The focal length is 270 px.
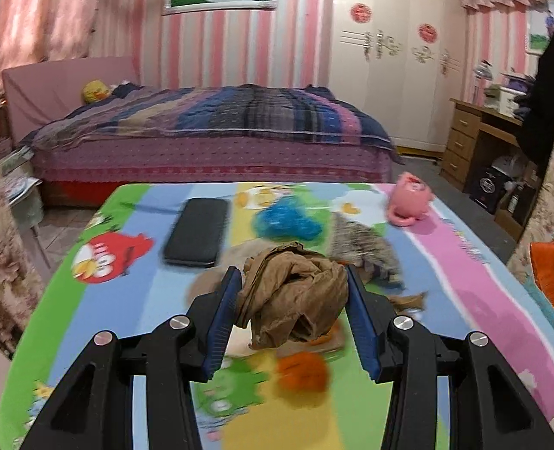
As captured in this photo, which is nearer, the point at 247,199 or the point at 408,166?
the point at 247,199

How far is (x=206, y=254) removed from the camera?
338mm

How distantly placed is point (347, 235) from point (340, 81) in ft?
7.696

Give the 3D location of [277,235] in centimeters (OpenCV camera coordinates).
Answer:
(0.1, 1.5, 38.8)

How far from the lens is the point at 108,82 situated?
78.04 inches

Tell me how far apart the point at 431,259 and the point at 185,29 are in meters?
3.258

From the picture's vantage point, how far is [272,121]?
3.624ft

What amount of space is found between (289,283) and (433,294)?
0.281 meters

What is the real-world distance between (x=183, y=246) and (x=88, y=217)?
1354mm

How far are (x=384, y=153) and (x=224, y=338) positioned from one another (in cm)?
120.5

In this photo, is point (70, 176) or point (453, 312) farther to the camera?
point (70, 176)

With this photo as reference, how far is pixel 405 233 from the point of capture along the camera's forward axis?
1.358 ft

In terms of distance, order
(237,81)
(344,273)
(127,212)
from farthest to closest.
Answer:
(237,81) → (127,212) → (344,273)

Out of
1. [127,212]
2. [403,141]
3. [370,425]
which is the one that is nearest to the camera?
[370,425]

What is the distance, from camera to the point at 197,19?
224.4 cm

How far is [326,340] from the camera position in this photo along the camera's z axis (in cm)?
24.3

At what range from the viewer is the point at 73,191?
4.018 feet

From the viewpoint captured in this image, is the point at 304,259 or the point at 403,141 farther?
the point at 403,141

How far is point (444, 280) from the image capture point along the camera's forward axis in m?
0.316

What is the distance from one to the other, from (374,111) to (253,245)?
98.33 inches

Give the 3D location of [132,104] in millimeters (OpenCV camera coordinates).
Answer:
(-1081, -862, 1598)

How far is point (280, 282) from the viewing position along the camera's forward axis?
0.106 m

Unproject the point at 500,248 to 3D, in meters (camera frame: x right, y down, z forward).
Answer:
(1.321, 0.167, 1.167)
